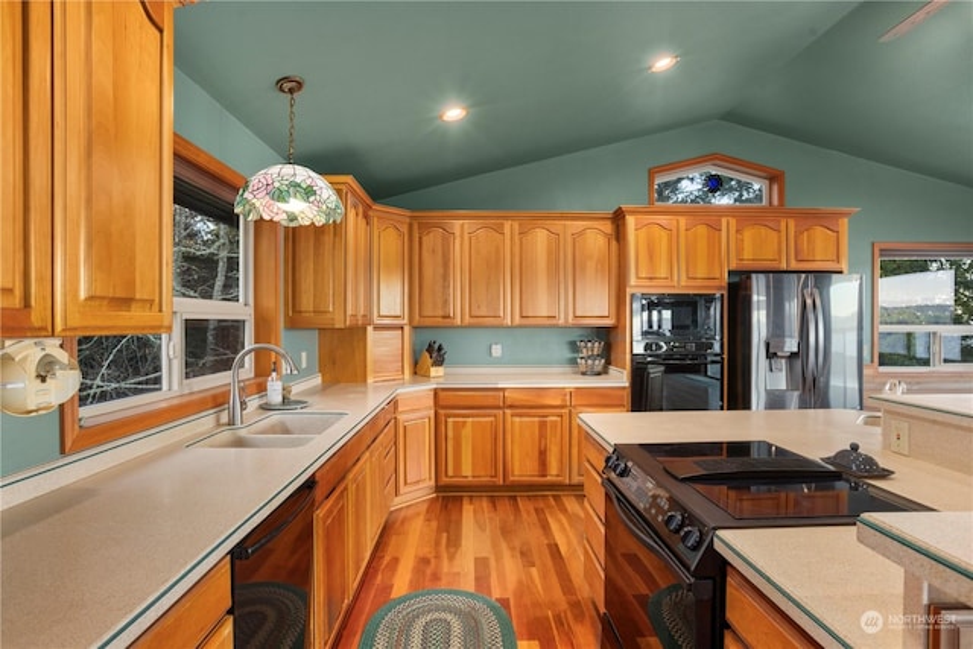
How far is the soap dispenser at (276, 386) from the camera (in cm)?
249.2
